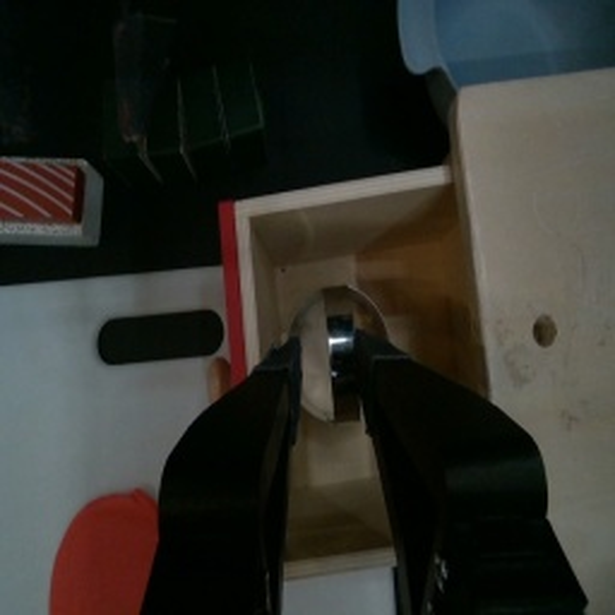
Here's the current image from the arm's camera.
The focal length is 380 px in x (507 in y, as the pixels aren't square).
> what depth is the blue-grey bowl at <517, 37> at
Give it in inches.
approx. 9.3 inches
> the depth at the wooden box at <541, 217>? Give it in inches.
approx. 5.1 inches
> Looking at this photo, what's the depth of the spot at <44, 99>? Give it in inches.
approx. 10.0 inches
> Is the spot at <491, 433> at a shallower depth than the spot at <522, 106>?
yes
